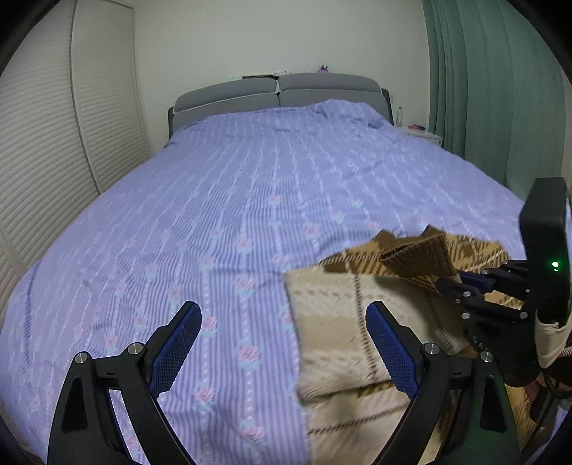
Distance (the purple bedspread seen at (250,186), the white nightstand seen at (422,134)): 6.4 feet
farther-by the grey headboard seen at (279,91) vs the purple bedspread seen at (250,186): 3.1 feet
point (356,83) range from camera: 4.5 feet
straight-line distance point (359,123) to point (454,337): 3.8 feet
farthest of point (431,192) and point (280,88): point (280,88)
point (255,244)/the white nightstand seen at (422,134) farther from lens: the white nightstand seen at (422,134)
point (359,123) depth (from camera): 3.4 feet
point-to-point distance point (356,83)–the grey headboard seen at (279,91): 2.1 feet
